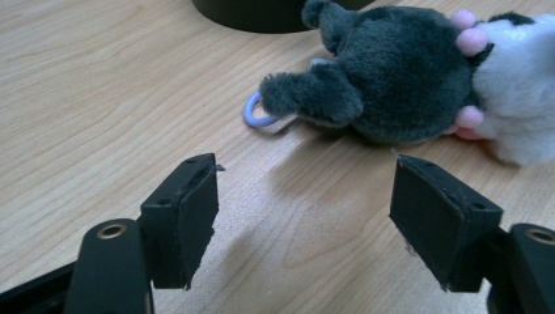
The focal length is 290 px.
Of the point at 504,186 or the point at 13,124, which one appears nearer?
the point at 504,186

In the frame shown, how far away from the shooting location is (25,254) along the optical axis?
11.5cm

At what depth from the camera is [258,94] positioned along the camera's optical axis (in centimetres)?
16.0

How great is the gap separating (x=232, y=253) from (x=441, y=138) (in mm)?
117

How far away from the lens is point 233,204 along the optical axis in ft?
0.41

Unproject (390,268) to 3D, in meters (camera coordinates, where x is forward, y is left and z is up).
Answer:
(0.110, -0.044, -0.043)

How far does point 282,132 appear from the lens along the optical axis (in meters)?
0.15

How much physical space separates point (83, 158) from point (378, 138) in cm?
14.4

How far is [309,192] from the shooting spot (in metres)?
0.13

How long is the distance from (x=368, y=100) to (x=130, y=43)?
0.17 metres

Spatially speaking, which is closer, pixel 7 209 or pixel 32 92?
pixel 7 209

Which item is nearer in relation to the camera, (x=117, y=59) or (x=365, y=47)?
(x=365, y=47)

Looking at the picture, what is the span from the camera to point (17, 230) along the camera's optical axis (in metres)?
0.12

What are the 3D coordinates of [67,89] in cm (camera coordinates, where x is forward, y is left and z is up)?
(17.1, 12.8, 4.1)

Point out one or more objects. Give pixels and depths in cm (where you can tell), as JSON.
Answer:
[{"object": "lilac ring", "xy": [255, 117]}, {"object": "plush", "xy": [393, 84], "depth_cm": 11.0}]

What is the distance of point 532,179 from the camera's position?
130mm

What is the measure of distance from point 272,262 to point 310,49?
0.453ft

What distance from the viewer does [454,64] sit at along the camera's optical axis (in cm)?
10.9
